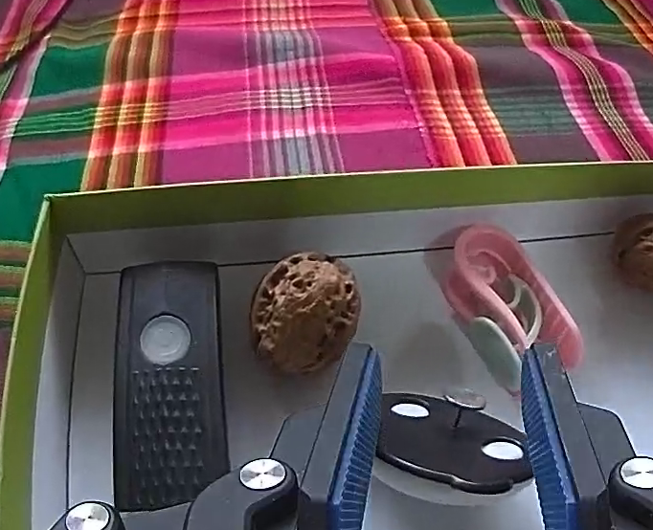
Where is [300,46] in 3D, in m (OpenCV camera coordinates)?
(-0.014, -0.094, 0.243)

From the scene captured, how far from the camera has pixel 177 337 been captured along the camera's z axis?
0.455 ft

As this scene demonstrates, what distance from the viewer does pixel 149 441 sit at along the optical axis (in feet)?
0.405

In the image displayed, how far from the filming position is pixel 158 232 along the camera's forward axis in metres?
0.161

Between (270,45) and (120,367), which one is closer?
(120,367)

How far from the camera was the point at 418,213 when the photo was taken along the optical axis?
16.5cm

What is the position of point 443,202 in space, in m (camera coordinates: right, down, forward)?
(0.033, -0.018, 0.163)

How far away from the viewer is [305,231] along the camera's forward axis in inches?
6.55

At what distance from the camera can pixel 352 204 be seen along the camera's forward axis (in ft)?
0.527

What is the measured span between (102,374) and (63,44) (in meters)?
0.171

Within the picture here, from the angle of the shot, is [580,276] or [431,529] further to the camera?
[580,276]

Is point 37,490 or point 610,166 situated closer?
point 37,490

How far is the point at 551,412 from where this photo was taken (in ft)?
0.305

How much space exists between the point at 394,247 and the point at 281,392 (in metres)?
0.055

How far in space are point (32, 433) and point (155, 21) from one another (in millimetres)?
204

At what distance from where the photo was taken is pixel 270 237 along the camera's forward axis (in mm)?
166

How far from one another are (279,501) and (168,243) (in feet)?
0.329

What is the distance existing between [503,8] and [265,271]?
20.3 cm

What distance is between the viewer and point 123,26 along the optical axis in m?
0.255

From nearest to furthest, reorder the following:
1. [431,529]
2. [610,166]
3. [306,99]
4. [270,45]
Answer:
[431,529] < [610,166] < [306,99] < [270,45]

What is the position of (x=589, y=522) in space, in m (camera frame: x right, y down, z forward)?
(0.034, 0.036, 0.069)

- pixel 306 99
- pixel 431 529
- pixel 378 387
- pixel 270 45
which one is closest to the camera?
pixel 378 387

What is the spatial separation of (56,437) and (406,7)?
24.4 centimetres
